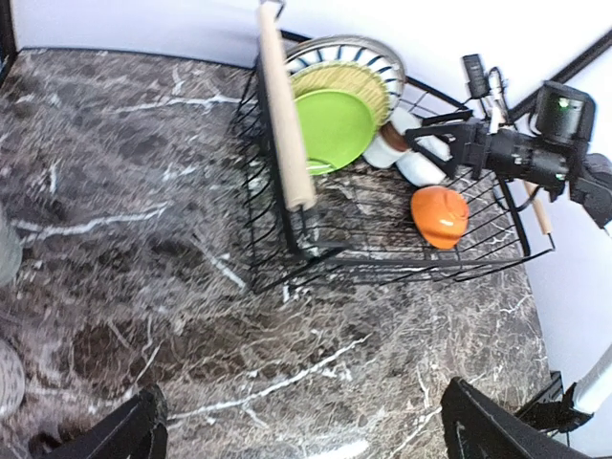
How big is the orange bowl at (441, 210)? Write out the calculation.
True size ~ 10.2 cm
Opposite edges: (439, 186), (439, 248)
Size in pixels = 248 - 186 = 62 px
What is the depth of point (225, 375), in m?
0.32
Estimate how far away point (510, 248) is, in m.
0.70
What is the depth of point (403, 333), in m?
0.45
